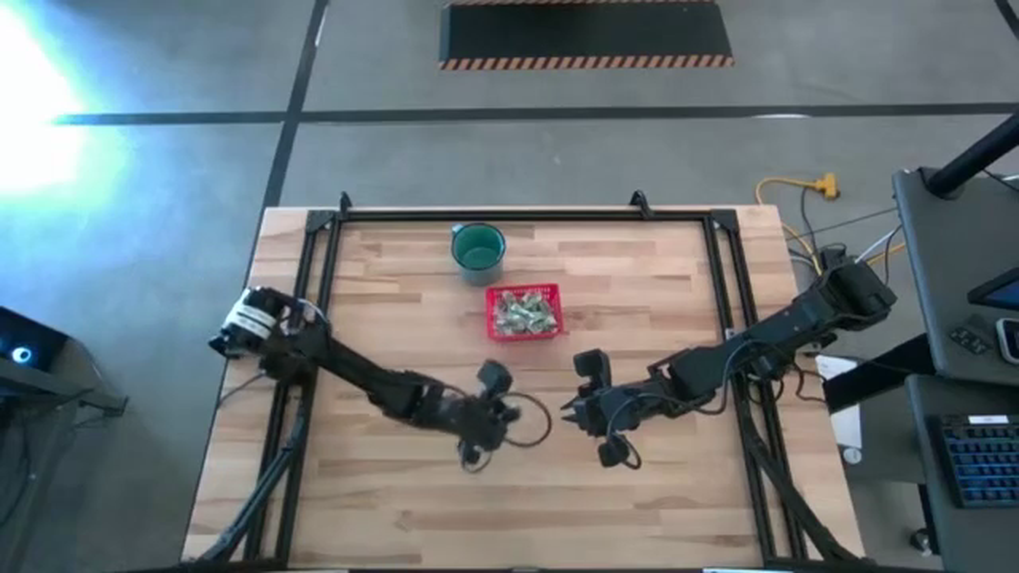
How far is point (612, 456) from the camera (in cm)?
80.4
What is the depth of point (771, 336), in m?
0.679
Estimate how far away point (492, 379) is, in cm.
88.0
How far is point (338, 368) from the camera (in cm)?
71.0
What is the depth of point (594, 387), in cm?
83.7
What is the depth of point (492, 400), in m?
0.890
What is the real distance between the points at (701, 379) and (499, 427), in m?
0.325
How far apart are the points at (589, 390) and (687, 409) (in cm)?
16.4
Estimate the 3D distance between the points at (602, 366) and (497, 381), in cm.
18.0
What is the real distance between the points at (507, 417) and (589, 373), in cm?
20.4
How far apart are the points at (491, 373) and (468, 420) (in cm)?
12.8
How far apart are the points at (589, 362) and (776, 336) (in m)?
0.277
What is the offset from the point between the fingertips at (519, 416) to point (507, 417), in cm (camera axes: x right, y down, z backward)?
-2.4, -0.2, 2.1
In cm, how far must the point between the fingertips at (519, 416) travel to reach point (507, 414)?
4.4
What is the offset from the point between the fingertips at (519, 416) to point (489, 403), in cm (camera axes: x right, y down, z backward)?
-5.5, -3.9, 6.4
